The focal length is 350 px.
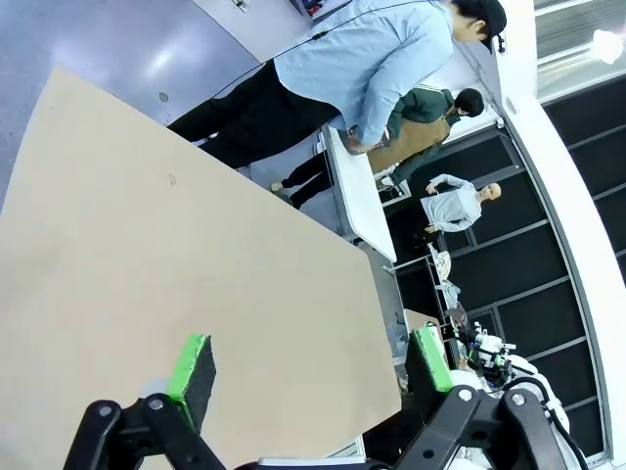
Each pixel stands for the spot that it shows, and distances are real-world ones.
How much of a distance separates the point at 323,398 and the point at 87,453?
70.6 cm

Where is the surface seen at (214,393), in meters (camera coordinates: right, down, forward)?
(-0.140, 0.219, 0.465)

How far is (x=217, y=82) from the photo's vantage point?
2.507 m

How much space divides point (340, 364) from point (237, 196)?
47.3cm

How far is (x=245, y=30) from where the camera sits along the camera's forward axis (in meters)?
3.212

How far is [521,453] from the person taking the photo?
3.00 inches

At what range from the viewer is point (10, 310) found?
25.2cm

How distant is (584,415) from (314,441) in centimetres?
469.1

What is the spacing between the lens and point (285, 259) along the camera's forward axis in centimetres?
77.5

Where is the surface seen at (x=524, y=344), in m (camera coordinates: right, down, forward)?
(2.814, 1.370, 3.978)

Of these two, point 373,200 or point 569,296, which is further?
point 569,296

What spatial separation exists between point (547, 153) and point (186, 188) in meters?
5.214

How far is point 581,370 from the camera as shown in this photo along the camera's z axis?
11.139ft

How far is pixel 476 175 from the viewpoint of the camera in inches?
198.18

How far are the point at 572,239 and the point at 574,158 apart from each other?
3.874 feet

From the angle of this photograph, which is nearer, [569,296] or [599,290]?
[599,290]

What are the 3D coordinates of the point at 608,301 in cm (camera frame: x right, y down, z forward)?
(369.0, 75.1, 325.5)

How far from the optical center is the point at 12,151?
0.979m

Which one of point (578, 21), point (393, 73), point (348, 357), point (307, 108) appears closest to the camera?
point (348, 357)

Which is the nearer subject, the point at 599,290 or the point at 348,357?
the point at 348,357

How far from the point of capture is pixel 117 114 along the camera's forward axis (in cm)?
46.3

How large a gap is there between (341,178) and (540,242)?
163.19 inches

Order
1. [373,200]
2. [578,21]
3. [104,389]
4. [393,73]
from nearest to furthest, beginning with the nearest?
[104,389] → [393,73] → [373,200] → [578,21]
